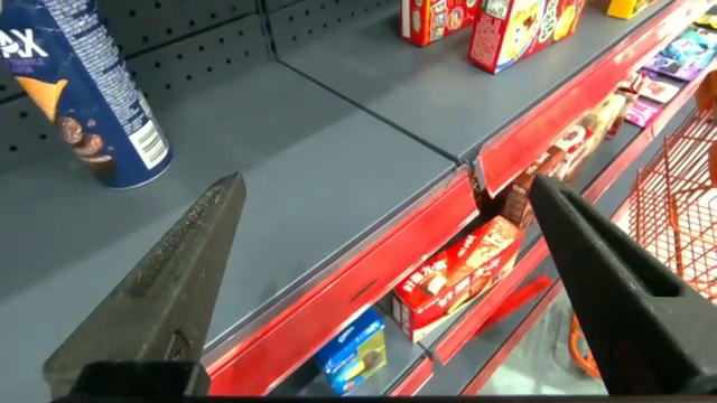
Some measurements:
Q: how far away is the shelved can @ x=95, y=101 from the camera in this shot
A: About 25.6cm from the camera.
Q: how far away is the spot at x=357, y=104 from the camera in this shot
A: About 37.2cm from the camera.
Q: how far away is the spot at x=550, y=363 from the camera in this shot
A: About 104.3cm from the camera.
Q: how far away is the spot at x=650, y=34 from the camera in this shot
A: About 44.8cm from the camera.
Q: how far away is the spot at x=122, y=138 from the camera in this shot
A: About 28.0cm from the camera.
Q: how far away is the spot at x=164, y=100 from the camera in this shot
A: About 38.9cm from the camera.
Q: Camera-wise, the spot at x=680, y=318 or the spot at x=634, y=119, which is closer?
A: The spot at x=680, y=318 is in front.
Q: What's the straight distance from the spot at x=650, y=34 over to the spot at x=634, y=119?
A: They're about 58.7cm apart.
